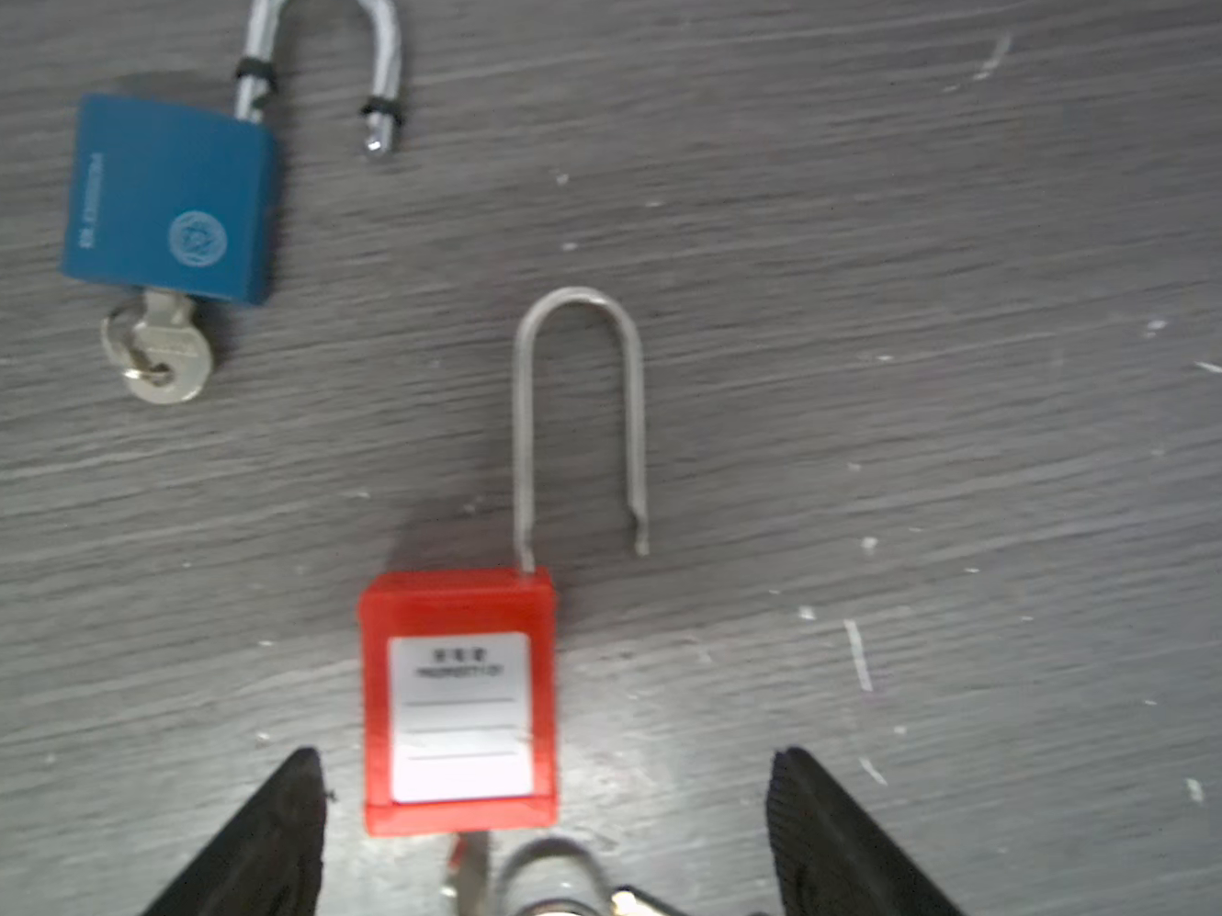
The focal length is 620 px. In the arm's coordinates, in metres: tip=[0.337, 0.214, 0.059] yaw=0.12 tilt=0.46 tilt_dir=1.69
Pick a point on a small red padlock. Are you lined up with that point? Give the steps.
Small red padlock: pixel (455, 628)
Where the gripper would land: (546, 688)
Offset right in the image ≈ -0.019 m
Offset up in the image ≈ 0.012 m
Image right, in the arm's axes = (cos(yaw), sin(yaw)) = (cos(0.12), sin(0.12)) = (0.993, 0.120)
Image up, in the arm's axes = (-sin(yaw), cos(yaw)) = (-0.120, 0.993)
Move = offset right * image right + offset up * image up = -0.019 * (0.993, 0.120) + 0.012 * (-0.120, 0.993) = (-0.020, 0.010) m
Target = tip + move = (0.337, 0.214) + (-0.020, 0.010) = (0.317, 0.224) m
Length of the move = sqrt((-0.020)^2 + 0.010^2) = 0.022 m
Lined up (within 0.02 m)? 0.022 >= 0.02, so no
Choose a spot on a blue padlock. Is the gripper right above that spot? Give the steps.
Blue padlock: pixel (173, 169)
Where the gripper would land: (546, 688)
Offset right in the image ≈ -0.074 m
Offset up in the image ≈ 0.098 m
Image right, in the arm's axes = (cos(yaw), sin(yaw)) = (cos(0.12), sin(0.12)) = (0.993, 0.120)
Image up, in the arm's axes = (-sin(yaw), cos(yaw)) = (-0.120, 0.993)
Move = offset right * image right + offset up * image up = -0.074 * (0.993, 0.120) + 0.098 * (-0.120, 0.993) = (-0.085, 0.088) m
Target = tip + move = (0.337, 0.214) + (-0.085, 0.088) = (0.252, 0.302) m
Length of the move = sqrt((-0.085)^2 + 0.088^2) = 0.122 m
Lined up (within 0.02 m)? 0.122 >= 0.02, so no
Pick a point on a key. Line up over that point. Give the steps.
Key: pixel (160, 353)
Where the gripper would land: (546, 688)
Offset right in the image ≈ -0.081 m
Offset up in the image ≈ 0.064 m
Image right, in the arm's axes = (cos(yaw), sin(yaw)) = (cos(0.12), sin(0.12)) = (0.993, 0.120)
Image up, in the arm's axes = (-sin(yaw), cos(yaw)) = (-0.120, 0.993)
Move = offset right * image right + offset up * image up = -0.081 * (0.993, 0.120) + 0.064 * (-0.120, 0.993) = (-0.088, 0.054) m
Target = tip + move = (0.337, 0.214) + (-0.088, 0.054) = (0.249, 0.268) m
Length of the move = sqrt((-0.088)^2 + 0.054^2) = 0.103 m
Lined up before the move (within 0.02 m)? 0.103 >= 0.02, so no
